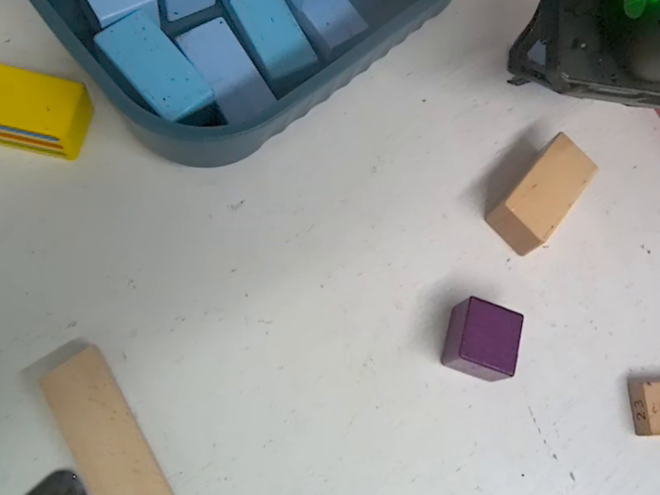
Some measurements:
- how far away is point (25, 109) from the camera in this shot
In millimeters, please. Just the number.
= 303
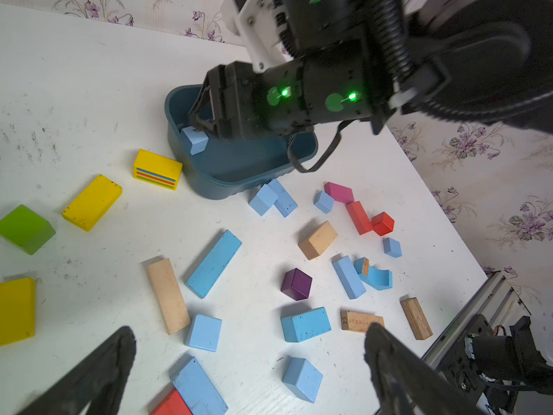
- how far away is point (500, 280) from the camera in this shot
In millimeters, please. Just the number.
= 670
